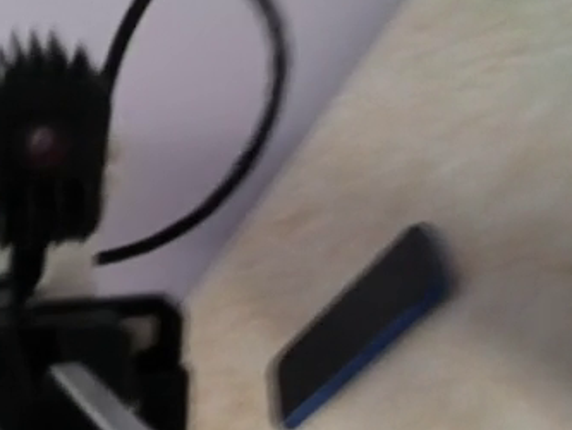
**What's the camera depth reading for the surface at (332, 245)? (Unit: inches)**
25

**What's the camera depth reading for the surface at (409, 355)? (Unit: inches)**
19

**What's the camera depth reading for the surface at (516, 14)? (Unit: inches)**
25

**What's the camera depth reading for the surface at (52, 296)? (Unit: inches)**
11

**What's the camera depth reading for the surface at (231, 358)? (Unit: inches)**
26

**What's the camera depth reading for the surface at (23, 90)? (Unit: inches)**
8

